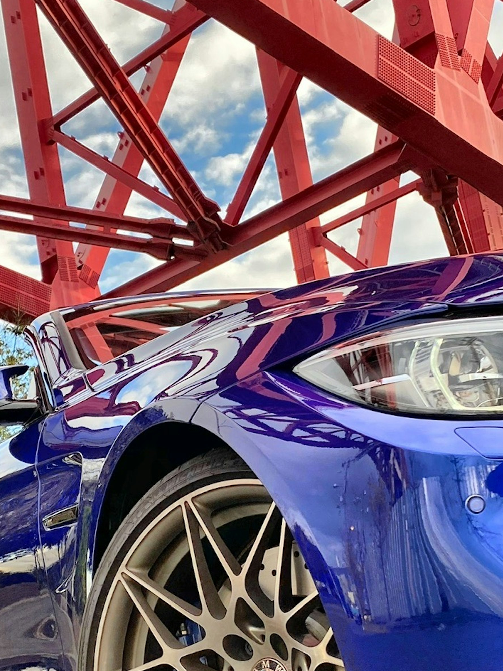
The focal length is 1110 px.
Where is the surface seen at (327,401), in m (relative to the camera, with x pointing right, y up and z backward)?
(0.10, -0.09, -1.50)

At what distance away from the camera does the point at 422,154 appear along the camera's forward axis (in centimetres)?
770

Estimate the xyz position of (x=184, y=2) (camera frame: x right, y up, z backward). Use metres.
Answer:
(-0.64, 3.16, -10.82)

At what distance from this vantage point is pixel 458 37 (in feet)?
23.3

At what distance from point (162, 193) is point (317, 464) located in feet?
25.1

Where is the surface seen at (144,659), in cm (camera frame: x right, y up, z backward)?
(-18, -54, -182)

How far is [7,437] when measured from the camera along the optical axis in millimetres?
2739

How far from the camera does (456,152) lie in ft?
24.2

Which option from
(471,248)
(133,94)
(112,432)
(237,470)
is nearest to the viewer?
(237,470)

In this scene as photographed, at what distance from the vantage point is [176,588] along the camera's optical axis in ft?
6.02

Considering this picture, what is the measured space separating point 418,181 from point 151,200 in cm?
236

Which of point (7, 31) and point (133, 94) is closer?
point (133, 94)

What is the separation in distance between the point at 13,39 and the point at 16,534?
821cm

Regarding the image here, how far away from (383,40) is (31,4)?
453 centimetres

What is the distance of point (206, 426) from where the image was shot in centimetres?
165

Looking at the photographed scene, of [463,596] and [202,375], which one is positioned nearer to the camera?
[463,596]

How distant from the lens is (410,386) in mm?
1453

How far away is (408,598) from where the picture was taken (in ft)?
4.33

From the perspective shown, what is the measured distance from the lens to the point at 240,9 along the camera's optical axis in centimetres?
613

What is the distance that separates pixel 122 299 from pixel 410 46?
435 cm

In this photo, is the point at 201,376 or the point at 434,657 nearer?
the point at 434,657

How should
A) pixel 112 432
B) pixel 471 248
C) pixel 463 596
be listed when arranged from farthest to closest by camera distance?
pixel 471 248 → pixel 112 432 → pixel 463 596

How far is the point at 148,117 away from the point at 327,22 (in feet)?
5.65
